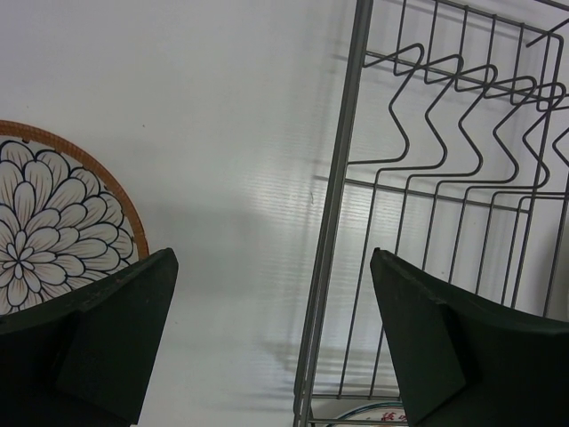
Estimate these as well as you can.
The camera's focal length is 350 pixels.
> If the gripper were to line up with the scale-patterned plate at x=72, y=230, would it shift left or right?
Left.
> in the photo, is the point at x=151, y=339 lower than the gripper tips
Yes.
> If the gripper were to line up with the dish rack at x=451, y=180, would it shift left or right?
Right.
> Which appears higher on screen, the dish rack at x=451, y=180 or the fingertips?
The dish rack at x=451, y=180.
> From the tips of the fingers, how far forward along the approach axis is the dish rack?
161mm.
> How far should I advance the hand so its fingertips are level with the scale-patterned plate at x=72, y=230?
83mm.
